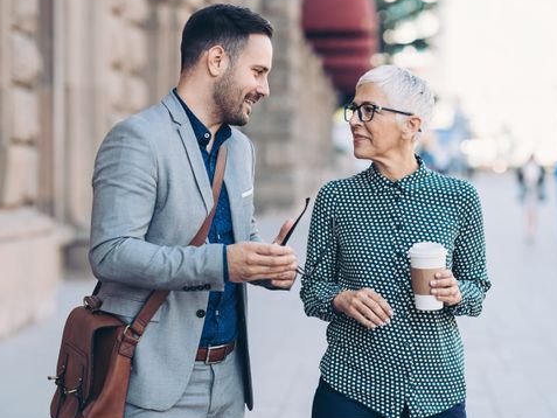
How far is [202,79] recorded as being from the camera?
109 inches

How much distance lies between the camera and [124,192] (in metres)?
2.55

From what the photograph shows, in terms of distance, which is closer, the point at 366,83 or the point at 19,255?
the point at 366,83

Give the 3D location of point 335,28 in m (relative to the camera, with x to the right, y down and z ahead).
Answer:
(1.22, -3.86, 22.80)

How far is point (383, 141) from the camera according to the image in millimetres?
2943

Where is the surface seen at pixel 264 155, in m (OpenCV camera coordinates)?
(-0.26, -0.99, 19.83)

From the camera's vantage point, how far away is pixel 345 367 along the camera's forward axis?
2.92 meters

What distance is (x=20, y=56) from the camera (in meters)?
7.93

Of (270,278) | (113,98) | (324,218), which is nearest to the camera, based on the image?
(270,278)

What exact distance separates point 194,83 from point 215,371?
75 cm

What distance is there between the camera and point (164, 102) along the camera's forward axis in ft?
9.06

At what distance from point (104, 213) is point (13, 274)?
5241 mm

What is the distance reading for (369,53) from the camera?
2712 cm

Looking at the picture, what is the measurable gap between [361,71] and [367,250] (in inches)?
1113

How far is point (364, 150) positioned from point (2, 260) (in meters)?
4.92

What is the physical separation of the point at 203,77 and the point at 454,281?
2.75 ft

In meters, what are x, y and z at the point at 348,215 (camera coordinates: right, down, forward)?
(0.20, 0.02, 2.98)

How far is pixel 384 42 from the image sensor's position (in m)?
46.7

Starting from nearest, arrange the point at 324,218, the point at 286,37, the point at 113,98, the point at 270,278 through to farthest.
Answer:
the point at 270,278
the point at 324,218
the point at 113,98
the point at 286,37

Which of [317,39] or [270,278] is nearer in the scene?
[270,278]

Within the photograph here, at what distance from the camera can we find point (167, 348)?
2.65 meters

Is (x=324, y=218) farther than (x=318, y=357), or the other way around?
(x=318, y=357)

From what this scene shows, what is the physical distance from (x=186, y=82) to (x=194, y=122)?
0.36ft
